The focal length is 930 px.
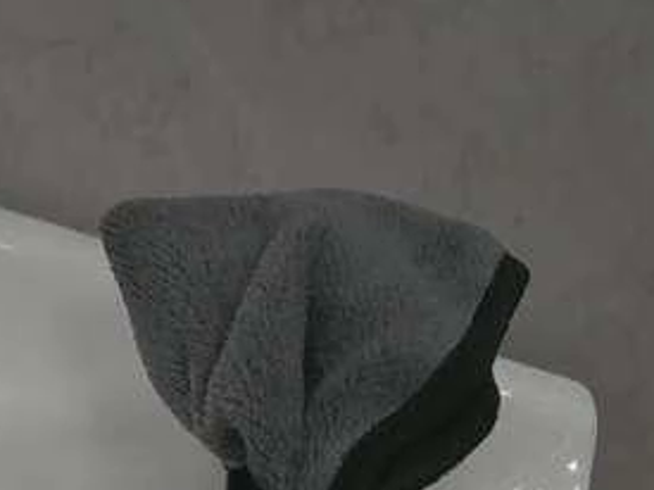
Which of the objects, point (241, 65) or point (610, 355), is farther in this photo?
point (610, 355)

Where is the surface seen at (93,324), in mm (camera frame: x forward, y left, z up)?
(301, 77, -26)

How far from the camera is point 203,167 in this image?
31.5cm

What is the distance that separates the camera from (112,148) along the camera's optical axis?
311 millimetres

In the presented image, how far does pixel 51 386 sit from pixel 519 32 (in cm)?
19.0

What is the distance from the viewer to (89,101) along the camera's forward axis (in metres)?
0.304

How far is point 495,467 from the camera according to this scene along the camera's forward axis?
303 mm

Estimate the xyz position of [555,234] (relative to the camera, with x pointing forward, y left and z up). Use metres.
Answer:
(0.325, -0.078, 0.003)

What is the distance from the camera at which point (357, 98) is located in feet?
1.000

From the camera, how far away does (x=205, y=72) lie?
0.301 m

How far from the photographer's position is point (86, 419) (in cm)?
30.2

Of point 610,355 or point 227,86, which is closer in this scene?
point 227,86

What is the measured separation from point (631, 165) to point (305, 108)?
10.9 cm

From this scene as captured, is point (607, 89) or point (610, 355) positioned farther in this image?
point (610, 355)

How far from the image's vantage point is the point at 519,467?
0.305 meters

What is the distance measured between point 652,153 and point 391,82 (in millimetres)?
89

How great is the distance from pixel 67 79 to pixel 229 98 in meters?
0.054

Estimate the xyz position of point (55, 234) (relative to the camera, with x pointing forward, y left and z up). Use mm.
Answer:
(305, 91, 4)

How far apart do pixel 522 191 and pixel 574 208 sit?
1.9 cm

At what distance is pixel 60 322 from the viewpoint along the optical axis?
300 millimetres

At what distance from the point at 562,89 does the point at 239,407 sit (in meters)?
0.176
